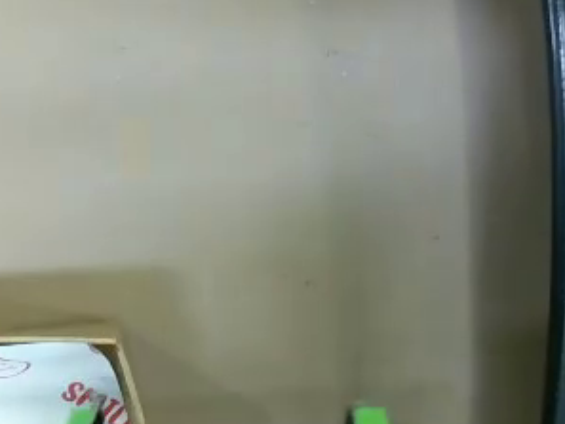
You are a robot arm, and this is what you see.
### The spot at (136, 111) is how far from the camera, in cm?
14.1 centimeters

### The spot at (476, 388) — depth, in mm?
161 millimeters

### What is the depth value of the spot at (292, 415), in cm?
16.0 centimeters

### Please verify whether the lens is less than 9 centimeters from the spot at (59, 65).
no

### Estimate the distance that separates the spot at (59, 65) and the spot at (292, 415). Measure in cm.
9.6 centimeters

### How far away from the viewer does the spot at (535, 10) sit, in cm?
13.9 centimeters

